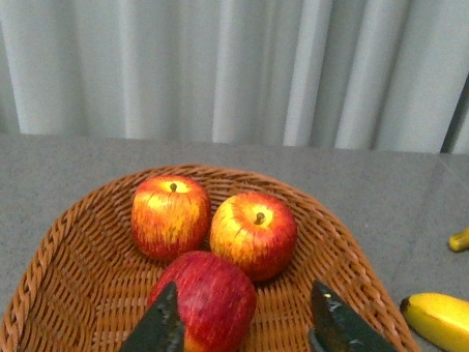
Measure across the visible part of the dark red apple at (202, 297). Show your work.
Actual size ≈ 6.8 cm
Opposite edges: (178, 258), (236, 350)
Size in the image = √((236 - 178)² + (350 - 258)²) = 109 px
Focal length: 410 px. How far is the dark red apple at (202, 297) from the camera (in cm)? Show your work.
Distance from the camera = focal length · actual size / size in the image = 410 · 6.8 / 109 = 25.6 cm
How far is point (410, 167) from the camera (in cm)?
58.8
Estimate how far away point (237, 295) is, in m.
0.254
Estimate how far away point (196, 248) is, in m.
0.352
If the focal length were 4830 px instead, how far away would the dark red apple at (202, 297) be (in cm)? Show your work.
Distance from the camera = focal length · actual size / size in the image = 4830 · 6.8 / 109 = 301.3 cm
